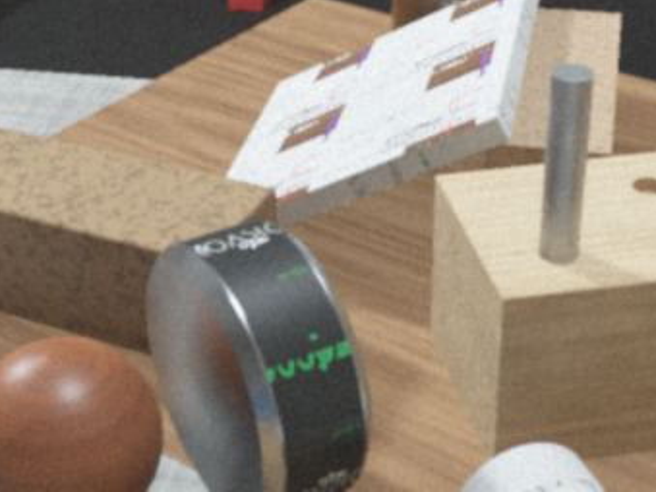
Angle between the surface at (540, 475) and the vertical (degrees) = 88
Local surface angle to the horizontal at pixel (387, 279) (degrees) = 0
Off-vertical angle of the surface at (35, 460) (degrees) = 27
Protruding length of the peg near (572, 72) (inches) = 2.4
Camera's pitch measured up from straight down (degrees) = 58
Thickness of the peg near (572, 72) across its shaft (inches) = 0.5
